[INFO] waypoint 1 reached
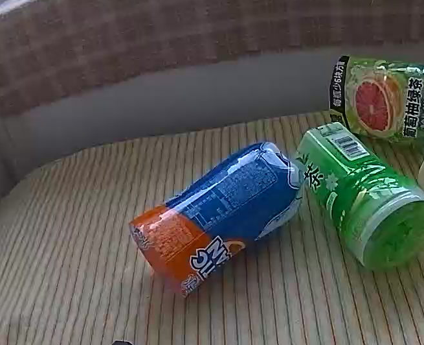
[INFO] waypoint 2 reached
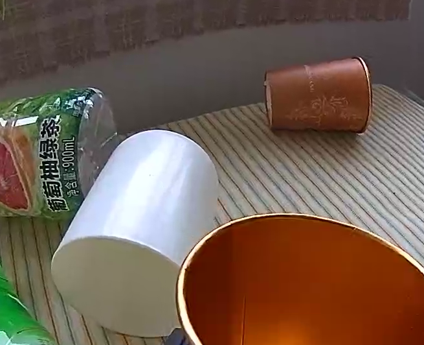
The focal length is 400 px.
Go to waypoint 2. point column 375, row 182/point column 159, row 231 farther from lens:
point column 375, row 182
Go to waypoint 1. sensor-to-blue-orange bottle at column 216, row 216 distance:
10.5 inches
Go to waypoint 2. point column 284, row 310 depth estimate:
5.1 inches
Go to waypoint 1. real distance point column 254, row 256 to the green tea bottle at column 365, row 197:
4.0 inches
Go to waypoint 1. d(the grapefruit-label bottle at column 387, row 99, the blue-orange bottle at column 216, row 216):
7.4 inches
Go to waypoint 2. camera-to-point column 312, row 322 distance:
5.1 inches
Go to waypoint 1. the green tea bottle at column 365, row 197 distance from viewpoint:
9.7 inches
